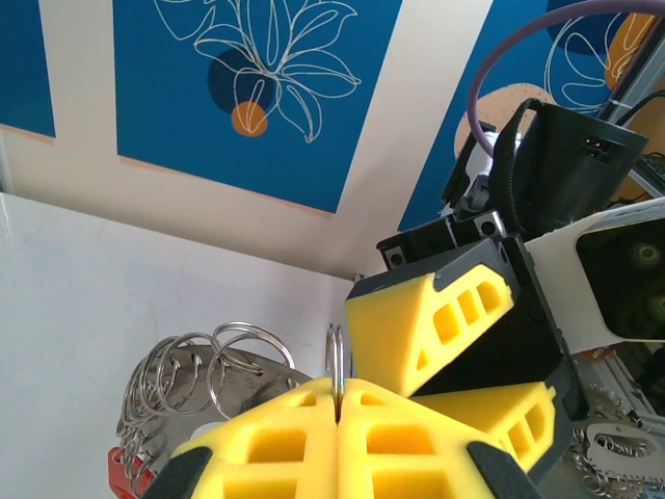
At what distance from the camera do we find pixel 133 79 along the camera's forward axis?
2.198ft

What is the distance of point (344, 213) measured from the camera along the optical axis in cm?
78.2

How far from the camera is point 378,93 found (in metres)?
0.657

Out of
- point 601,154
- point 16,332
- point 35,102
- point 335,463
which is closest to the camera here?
point 335,463

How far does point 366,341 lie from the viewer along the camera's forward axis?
126 millimetres

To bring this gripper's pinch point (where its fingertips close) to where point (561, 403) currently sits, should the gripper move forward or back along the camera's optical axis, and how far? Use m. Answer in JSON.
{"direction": "forward", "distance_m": 0.053}

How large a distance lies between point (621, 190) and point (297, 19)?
24.51 inches

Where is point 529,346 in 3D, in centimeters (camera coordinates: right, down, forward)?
(7.8, 3.9, 16.1)

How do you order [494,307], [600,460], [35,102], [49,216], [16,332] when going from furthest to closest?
1. [49,216]
2. [35,102]
3. [600,460]
4. [16,332]
5. [494,307]

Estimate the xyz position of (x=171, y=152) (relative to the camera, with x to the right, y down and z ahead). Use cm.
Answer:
(-29.2, -17.5, 73.7)

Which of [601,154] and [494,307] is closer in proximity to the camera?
[494,307]

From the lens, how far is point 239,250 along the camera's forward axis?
84.1 centimetres

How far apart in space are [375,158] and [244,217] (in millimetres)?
279

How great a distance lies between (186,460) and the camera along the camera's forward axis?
6.1 cm

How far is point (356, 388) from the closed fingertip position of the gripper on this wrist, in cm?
1.2

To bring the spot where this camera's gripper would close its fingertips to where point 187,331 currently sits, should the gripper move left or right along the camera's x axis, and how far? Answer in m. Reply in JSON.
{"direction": "left", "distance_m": 0.226}

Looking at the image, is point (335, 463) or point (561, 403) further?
point (561, 403)

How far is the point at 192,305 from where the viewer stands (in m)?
0.675

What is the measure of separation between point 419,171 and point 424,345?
2.116 feet

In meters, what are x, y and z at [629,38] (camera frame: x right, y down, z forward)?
(0.432, -0.306, 0.591)

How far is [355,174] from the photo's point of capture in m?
0.736

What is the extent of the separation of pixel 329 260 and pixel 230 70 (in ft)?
1.303

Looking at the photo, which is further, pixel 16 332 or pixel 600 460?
pixel 600 460

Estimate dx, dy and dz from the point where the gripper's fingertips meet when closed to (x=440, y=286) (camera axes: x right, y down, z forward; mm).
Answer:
(31, -23, 31)

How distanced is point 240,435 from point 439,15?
66.2 cm

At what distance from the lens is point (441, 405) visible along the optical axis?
0.154 metres

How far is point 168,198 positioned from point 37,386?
395 millimetres
